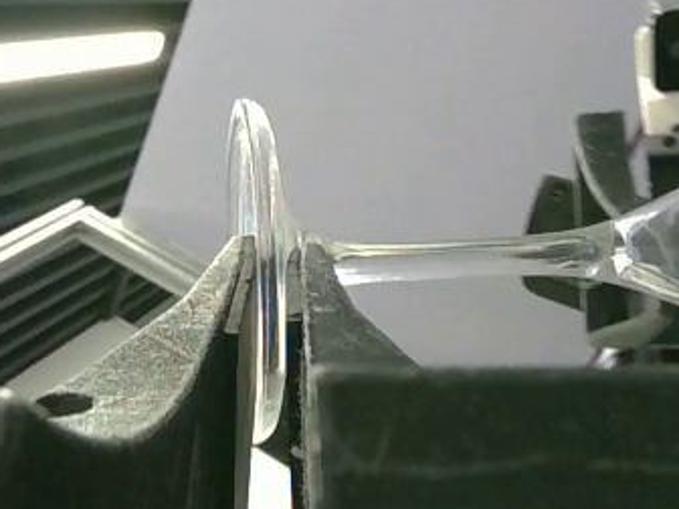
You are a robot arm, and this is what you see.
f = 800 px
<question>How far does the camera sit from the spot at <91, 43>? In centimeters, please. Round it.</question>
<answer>292cm</answer>
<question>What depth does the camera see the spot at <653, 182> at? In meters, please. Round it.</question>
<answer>0.36m</answer>
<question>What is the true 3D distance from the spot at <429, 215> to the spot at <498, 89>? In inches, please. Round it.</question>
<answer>6in</answer>
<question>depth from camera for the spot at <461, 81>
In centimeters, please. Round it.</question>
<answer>78cm</answer>
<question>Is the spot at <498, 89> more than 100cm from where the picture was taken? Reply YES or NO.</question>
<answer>NO</answer>
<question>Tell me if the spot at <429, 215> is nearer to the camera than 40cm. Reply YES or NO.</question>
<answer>NO</answer>
